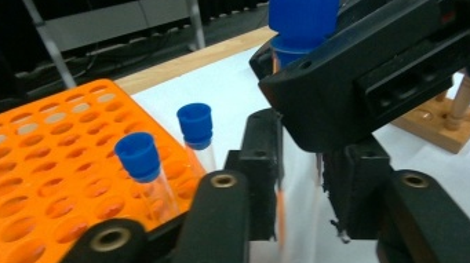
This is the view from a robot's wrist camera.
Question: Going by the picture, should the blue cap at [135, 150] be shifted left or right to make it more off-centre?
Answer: Left

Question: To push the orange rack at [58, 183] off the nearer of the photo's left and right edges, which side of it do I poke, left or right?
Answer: Right

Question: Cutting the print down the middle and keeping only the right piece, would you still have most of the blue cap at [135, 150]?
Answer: No

